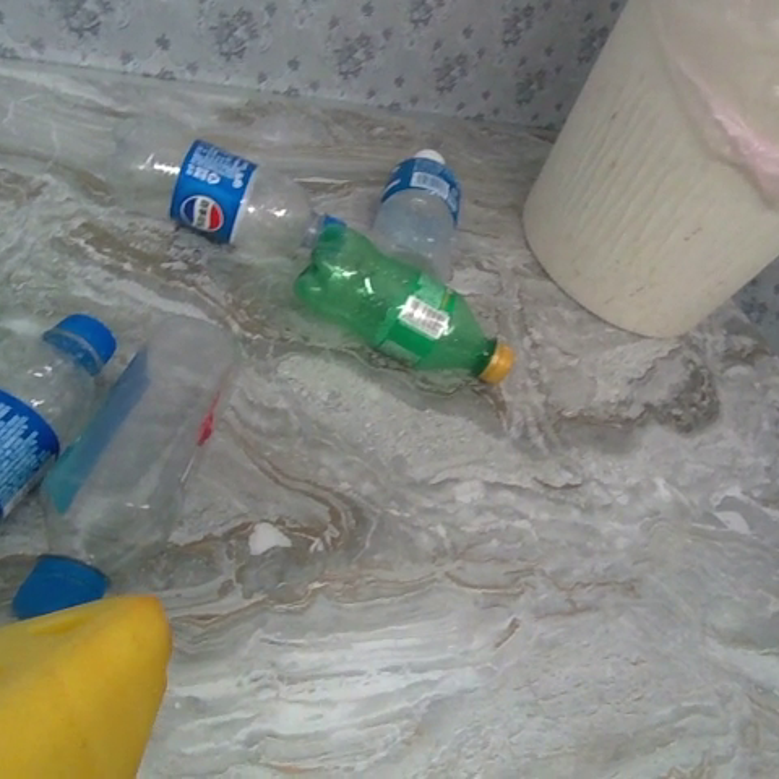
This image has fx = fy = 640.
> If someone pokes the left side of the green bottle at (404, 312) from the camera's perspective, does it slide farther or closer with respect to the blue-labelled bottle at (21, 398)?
Farther.
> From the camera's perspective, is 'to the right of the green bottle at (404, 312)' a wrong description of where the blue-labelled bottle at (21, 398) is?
Yes.
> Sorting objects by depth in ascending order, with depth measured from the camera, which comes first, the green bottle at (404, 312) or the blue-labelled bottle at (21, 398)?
The blue-labelled bottle.
